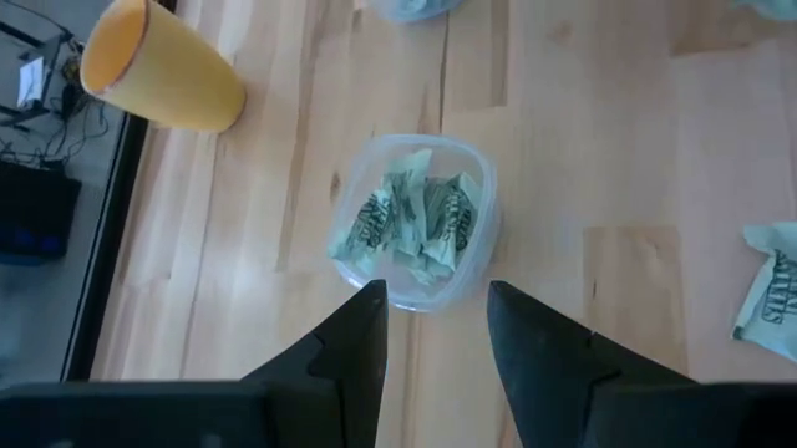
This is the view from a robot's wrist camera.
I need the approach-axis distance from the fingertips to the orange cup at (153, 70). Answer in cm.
~21.9 centimeters.
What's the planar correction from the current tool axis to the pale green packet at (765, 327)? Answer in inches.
Right by 5.7 inches / down by 1.7 inches.
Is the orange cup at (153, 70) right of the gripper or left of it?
Left.
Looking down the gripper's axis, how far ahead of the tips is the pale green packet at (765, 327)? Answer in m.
~0.049 meters.
